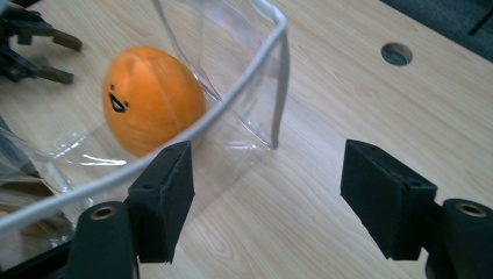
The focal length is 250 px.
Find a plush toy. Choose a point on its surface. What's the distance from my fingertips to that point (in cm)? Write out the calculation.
Where the fingertips would meet: pixel (265, 158), depth ≈ 11.2 cm
Plush toy: pixel (155, 105), depth ≈ 24.7 cm
Forward = object depth − fingertip depth = 24.7 − 11.2 = 13.5 cm
Right of the fingertips ≈ -9.8 cm
Down from the fingertips ≈ -4.3 cm
Total distance = √(forward² + right² + down²) = √(13.5² + (-9.8)² + (-4.3)²) = 17.2 cm
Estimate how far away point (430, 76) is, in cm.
38.8
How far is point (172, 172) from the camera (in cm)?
7.8
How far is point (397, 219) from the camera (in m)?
0.07
